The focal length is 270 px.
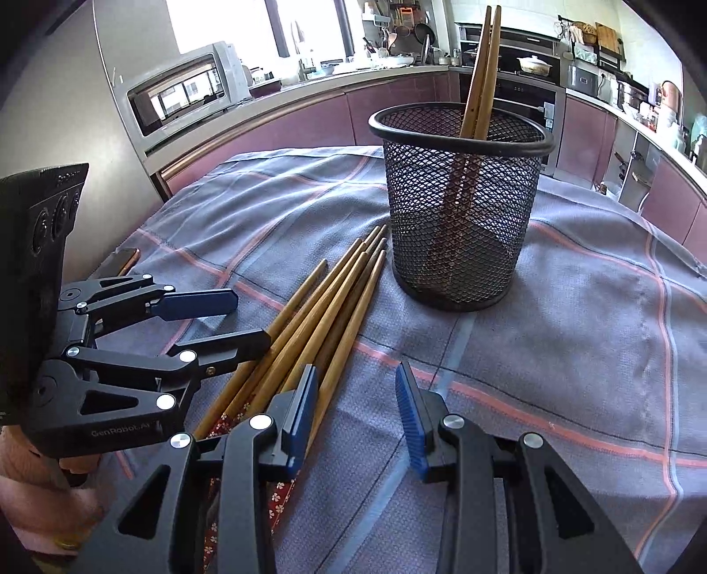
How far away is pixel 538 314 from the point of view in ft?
0.44

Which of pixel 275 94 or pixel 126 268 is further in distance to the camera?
pixel 275 94

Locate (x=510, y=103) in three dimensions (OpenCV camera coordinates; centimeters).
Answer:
(116.0, -151.1, 135.0)

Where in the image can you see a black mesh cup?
[460, 208]

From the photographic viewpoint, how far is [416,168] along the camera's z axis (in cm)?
10.0

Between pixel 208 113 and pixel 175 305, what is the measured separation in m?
0.79

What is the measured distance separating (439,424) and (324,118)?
0.97 meters

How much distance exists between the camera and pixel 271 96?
0.56 meters

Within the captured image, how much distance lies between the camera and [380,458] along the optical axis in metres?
0.11

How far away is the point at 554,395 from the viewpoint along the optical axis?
0.342ft

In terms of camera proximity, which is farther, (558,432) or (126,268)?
(126,268)

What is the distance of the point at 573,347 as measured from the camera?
4.59 inches

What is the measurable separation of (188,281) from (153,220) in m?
0.23

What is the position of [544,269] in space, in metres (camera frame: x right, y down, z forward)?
(0.131, -0.025, 0.154)

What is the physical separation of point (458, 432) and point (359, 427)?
5.8cm

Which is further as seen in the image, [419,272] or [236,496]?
[419,272]

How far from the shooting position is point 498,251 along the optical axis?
119 mm

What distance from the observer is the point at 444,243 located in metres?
0.12
